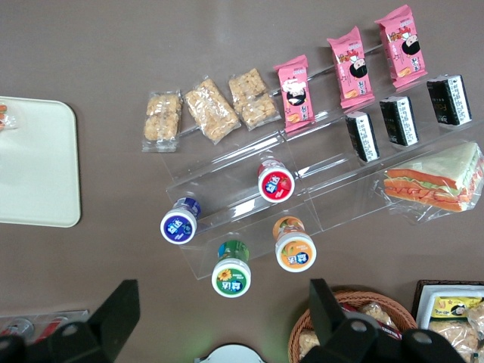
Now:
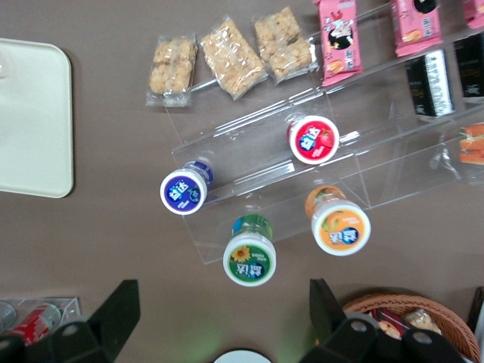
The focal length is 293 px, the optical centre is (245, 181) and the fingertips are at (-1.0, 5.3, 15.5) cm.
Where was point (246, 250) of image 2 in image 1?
[228, 272]
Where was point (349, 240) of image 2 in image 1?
[302, 261]
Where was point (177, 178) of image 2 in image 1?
[173, 217]
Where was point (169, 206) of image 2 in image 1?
[168, 238]
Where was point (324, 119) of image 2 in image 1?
[282, 170]
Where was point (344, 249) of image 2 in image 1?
[298, 267]
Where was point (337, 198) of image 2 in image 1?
[293, 229]
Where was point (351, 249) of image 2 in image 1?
[303, 267]
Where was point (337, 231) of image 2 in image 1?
[293, 255]
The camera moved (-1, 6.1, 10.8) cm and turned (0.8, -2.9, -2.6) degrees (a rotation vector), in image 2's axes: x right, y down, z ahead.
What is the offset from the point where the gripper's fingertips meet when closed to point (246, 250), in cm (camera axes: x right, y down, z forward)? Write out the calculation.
In image 1: (228, 272)
Lens distortion: small
With the camera's turn undone = (228, 272) rotated by (-0.8, 2.9, 2.6) degrees = (239, 276)
Disparity in y = 276 − 250 = 26 px
Pixels from centre = 276 − 181 = 95 px
Depth = (focal length × move down − pixels from centre × move ahead) / disparity = (293 × 6.1 − 95 × 10.8) / 26 = (1787.3 − 1026) / 26 = 761.3 / 26 = 29.3 cm
Right of the camera = (x − centre x) × depth / focal length = (246 − 245) × 29.3 / 293 = 0.1 cm
Down from the camera = (y − centre y) × depth / focal length = (250 − 181) × 29.3 / 293 = 6.9 cm
Offset = (right, down, depth) − fingertips = (0.1, 6.9, 29.3) − (-1.0, 5.3, 15.5) = (1.1, 1.6, 13.8) cm
Between the fingers? no
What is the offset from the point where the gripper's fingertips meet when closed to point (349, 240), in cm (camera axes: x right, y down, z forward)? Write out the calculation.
In image 1: (302, 261)
Lens distortion: small
With the camera's turn undone = (302, 261) rotated by (-0.8, 2.9, 2.6) degrees = (314, 269)
Disparity in x = 314 − 349 = -35 px
Pixels from centre = 314 − 245 = 69 px
Depth = (focal length × move right − pixels from centre × move ahead) / disparity = (293 × (-1) − 69 × 10.8) / (-35) = (-293 − 745.2) / (-35) = -1038.2 / (-35) = 29.7 cm
Right of the camera ≈ 10.7 cm
Down from the camera ≈ 5.9 cm
Offset = (right, down, depth) − fingertips = (10.7, 5.9, 29.7) − (-1.0, 5.3, 15.5) = (11.7, 0.6, 14.2) cm
Between the fingers? no
